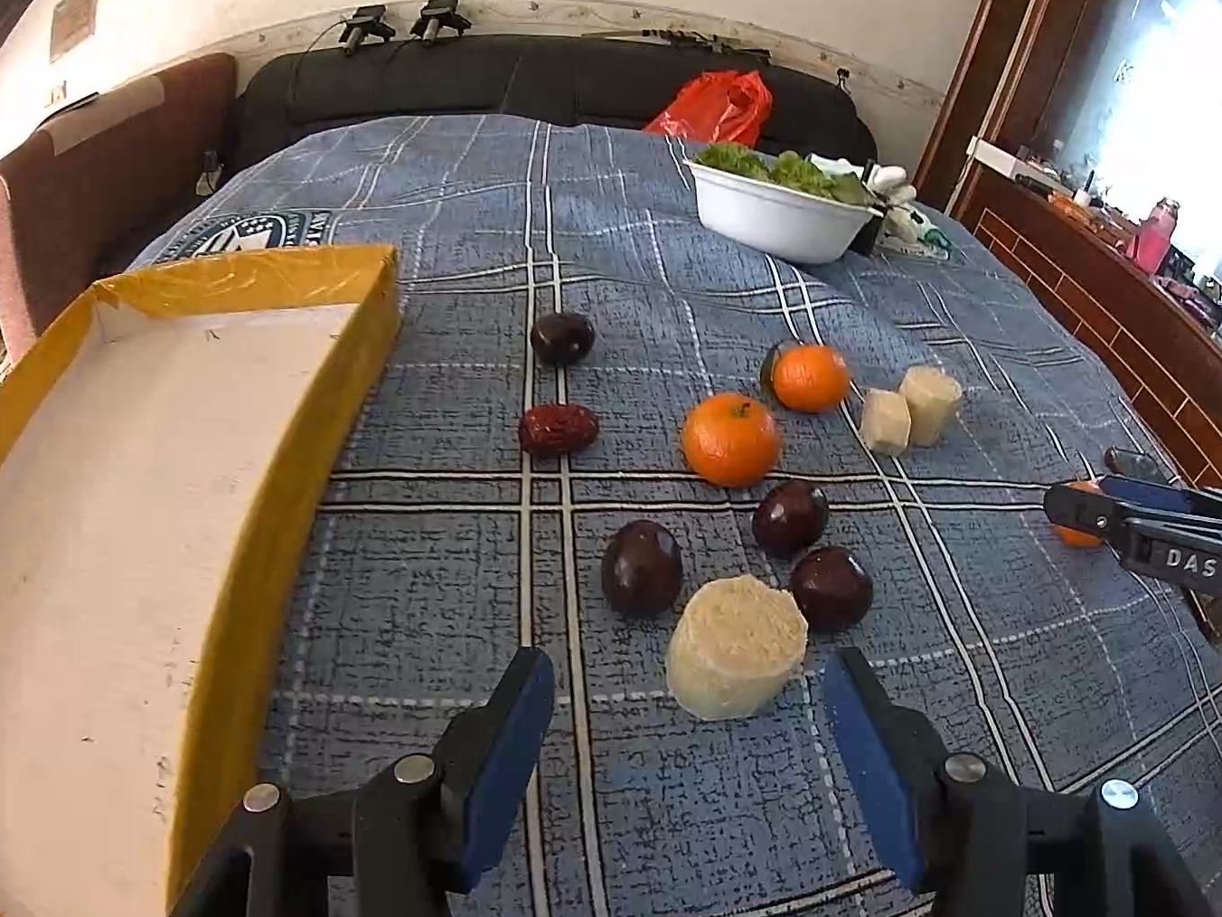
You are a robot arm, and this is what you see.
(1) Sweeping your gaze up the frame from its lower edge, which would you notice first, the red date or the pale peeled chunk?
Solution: The pale peeled chunk
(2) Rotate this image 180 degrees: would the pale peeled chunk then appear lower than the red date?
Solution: No
